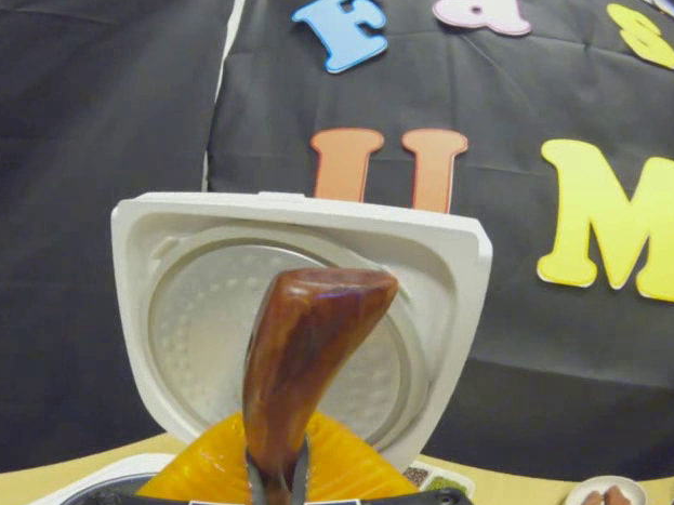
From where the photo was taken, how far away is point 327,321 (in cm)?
8.0

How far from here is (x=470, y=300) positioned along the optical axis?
0.420 feet

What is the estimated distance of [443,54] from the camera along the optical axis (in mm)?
602

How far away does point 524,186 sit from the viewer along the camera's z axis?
1.809 feet

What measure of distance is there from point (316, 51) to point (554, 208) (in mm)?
639

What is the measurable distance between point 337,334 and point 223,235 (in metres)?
0.08

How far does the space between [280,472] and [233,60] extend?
38.28 inches

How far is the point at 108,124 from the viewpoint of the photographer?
54.6cm

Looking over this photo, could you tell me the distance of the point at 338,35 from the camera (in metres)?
0.69

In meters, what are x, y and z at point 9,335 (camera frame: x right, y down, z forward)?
(-0.607, 0.173, 0.415)

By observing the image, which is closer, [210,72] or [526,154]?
[526,154]

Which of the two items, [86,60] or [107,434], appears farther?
[107,434]

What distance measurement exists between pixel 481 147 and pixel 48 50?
0.89m

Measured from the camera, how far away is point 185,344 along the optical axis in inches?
6.37

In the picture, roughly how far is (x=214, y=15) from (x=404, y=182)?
2.395ft

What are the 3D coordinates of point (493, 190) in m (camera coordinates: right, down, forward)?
(0.286, -0.126, 0.572)

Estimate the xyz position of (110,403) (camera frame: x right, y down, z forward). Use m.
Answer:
(-0.481, 0.379, 0.573)

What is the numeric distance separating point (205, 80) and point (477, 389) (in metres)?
0.95

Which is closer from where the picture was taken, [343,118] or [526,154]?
[526,154]

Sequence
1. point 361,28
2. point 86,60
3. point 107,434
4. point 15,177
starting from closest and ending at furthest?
point 15,177 < point 86,60 < point 107,434 < point 361,28

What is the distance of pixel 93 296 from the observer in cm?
55.2

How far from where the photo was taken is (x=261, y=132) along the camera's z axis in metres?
0.72

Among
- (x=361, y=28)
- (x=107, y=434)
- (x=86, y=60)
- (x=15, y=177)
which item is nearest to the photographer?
(x=15, y=177)
